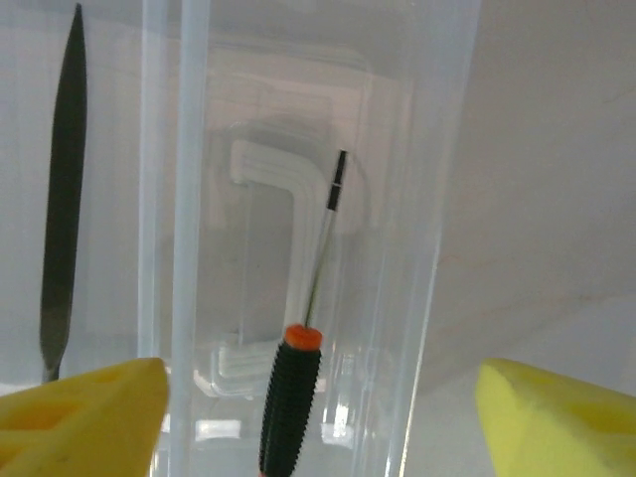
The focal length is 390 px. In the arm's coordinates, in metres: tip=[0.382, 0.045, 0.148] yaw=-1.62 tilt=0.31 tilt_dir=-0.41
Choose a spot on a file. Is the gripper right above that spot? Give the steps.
File: at (63, 199)
Going straight down, the gripper lands at: (315, 350)
Error right in the image ≈ -0.121 m
Error up in the image ≈ 0.034 m
Image right, in the arm's axes = (cos(yaw), sin(yaw)) = (cos(-1.62), sin(-1.62)) = (-0.049, -0.999)
Image up, in the arm's axes = (-sin(yaw), cos(yaw)) = (0.999, -0.049)
Move = error right × image right + error up × image up = -0.121 × (-0.049, -0.999) + 0.034 × (0.999, -0.049) = (0.040, 0.119) m
New position = tip + move = (0.382, 0.045) + (0.040, 0.119) = (0.422, 0.164) m
Distance to move = √(0.040² + 0.119²) = 0.126 m
Lined up (within 0.02 m)? 0.126 ≥ 0.02, so no
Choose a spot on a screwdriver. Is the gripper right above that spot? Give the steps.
Screwdriver: at (292, 397)
Going straight down, the gripper lands at: (315, 350)
Error right in the image ≈ -0.006 m
Error up in the image ≈ -0.013 m
Image right, in the arm's axes = (cos(yaw), sin(yaw)) = (cos(-1.62), sin(-1.62)) = (-0.049, -0.999)
Image up, in the arm's axes = (-sin(yaw), cos(yaw)) = (0.999, -0.049)
Move = error right × image right + error up × image up = -0.006 × (-0.049, -0.999) + (-0.013) × (0.999, -0.049) = (-0.013, 0.007) m
New position = tip + move = (0.382, 0.045) + (-0.013, 0.007) = (0.369, 0.052) m
Distance to move = √((-0.013)² + 0.007²) = 0.015 m
Lined up (within 0.02 m)? 0.015 < 0.02, so yes
